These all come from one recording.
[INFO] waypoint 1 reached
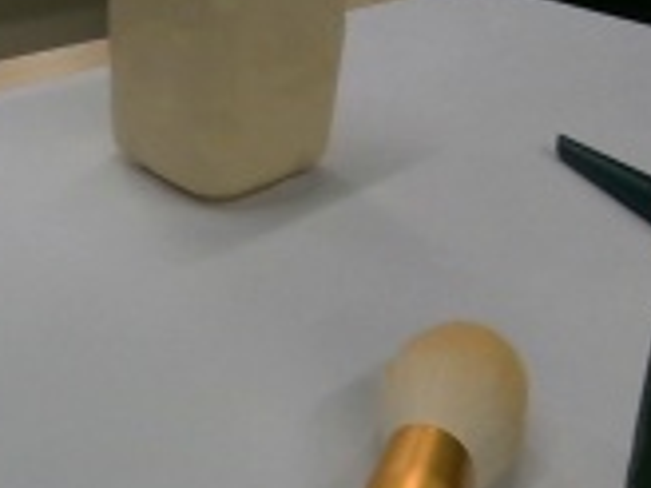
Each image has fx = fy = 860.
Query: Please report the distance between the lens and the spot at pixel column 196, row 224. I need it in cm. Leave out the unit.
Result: 35.4
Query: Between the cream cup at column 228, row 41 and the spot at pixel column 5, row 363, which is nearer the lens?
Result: spot at pixel column 5, row 363
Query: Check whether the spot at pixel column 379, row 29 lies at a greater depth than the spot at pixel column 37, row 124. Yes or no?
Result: Yes
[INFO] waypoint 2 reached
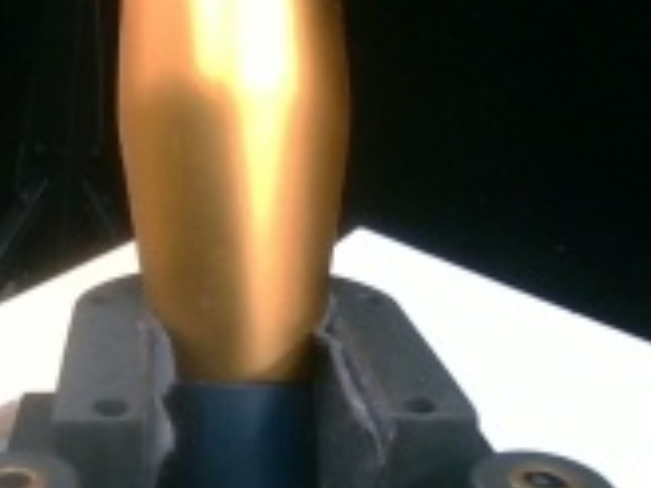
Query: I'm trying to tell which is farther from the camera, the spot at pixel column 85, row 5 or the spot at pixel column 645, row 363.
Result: spot at pixel column 85, row 5
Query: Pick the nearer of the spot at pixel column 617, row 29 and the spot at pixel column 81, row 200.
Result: spot at pixel column 617, row 29
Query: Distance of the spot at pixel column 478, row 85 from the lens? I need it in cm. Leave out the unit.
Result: 86.9
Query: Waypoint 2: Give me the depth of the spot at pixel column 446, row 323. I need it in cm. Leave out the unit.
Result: 44.4
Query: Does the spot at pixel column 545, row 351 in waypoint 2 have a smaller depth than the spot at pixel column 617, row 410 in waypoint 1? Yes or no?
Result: No
